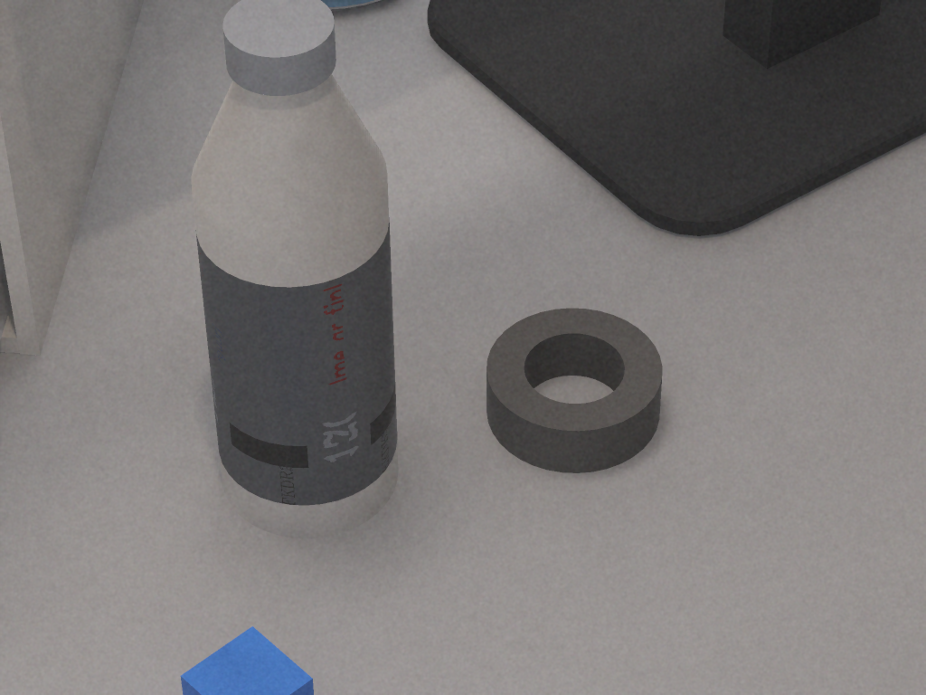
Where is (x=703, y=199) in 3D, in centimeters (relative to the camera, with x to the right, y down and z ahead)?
(8.3, -5.1, 91.1)

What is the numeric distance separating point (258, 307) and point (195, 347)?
0.13 metres

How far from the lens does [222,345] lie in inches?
30.30

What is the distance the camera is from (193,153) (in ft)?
3.11

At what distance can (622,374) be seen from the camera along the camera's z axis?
0.84 meters

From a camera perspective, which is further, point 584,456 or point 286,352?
point 584,456

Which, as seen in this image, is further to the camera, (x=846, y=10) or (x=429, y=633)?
(x=846, y=10)

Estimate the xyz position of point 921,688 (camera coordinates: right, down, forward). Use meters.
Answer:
(0.133, 0.099, 0.768)

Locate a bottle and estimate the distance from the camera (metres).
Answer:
(296,280), 0.739 metres

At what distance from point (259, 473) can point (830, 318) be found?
8.21 inches

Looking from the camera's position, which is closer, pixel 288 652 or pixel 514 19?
pixel 288 652

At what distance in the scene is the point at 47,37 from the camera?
0.86 metres

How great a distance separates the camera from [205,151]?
0.74 metres

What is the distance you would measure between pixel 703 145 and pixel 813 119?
43 mm

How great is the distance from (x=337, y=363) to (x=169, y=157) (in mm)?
207

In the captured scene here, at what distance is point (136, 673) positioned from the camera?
775mm

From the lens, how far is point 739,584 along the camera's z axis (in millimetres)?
798

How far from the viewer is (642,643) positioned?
781 millimetres
